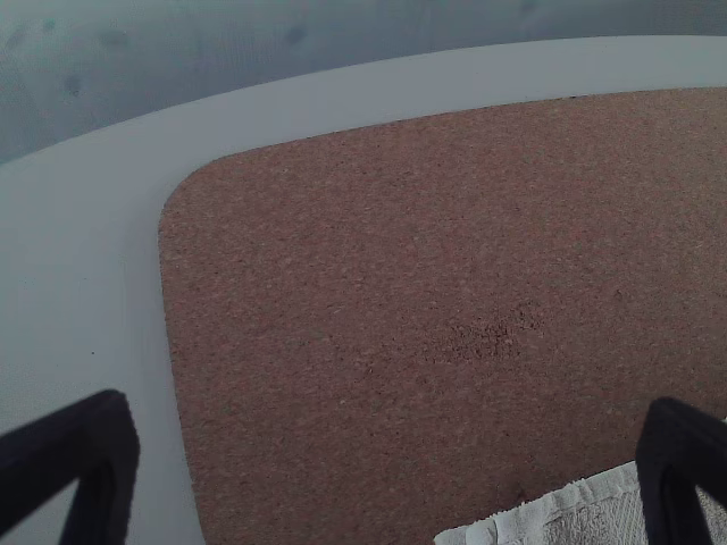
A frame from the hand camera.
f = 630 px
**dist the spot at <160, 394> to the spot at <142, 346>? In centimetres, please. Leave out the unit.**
2.4

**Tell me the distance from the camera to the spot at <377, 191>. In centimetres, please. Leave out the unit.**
28.1

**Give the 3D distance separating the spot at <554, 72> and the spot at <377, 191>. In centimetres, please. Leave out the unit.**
13.3

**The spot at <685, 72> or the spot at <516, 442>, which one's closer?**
spot at <516, 442>

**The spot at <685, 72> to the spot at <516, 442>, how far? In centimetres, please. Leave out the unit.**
26.2

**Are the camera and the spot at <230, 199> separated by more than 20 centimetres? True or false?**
True

